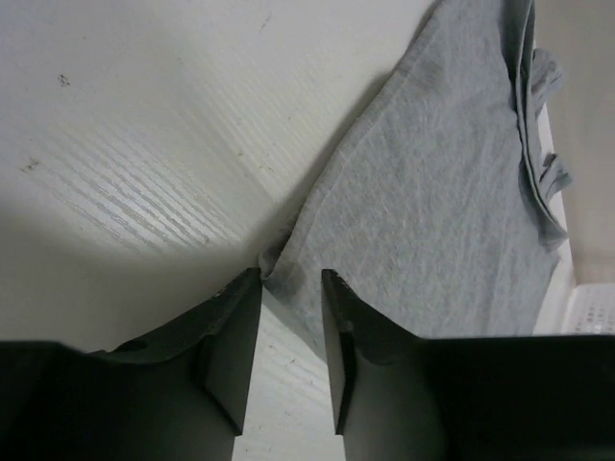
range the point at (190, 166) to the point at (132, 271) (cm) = 3.9
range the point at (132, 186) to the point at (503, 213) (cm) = 32.9
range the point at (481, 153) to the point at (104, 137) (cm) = 27.8
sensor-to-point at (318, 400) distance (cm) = 19.1
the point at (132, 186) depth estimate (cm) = 11.4
